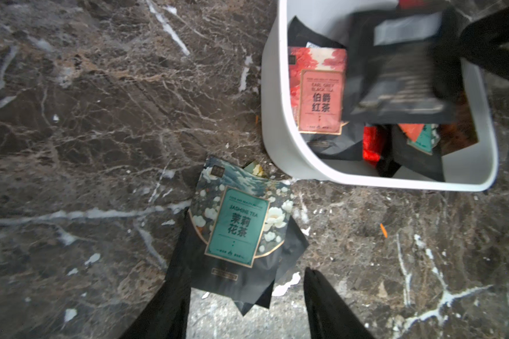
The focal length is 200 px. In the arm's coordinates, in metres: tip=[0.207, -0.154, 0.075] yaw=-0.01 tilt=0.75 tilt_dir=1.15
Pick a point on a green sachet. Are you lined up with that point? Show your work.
Green sachet: pixel (238, 225)
Spot straight below the gripper: (228, 257)
Offset right in the picture ≈ 0.007 m
Offset up in the picture ≈ 0.021 m
Picture right, in the arm's axes = (cos(yaw), sin(yaw)) = (cos(-0.01), sin(-0.01)) = (1.000, -0.010)
Picture up, in the arm's axes = (-sin(yaw), cos(yaw)) = (0.010, 1.000)
Move = offset right * picture right + offset up * picture up = 0.007 * (1.000, -0.010) + 0.021 * (0.010, 1.000) = (0.007, 0.021) m
Target = tip + move = (0.207, -0.154) + (0.007, 0.021) = (0.214, -0.133) m
Distance to move = sqrt(0.007^2 + 0.021^2) = 0.022 m
Lined up (within 0.02 m)? 0.022 >= 0.02, so no
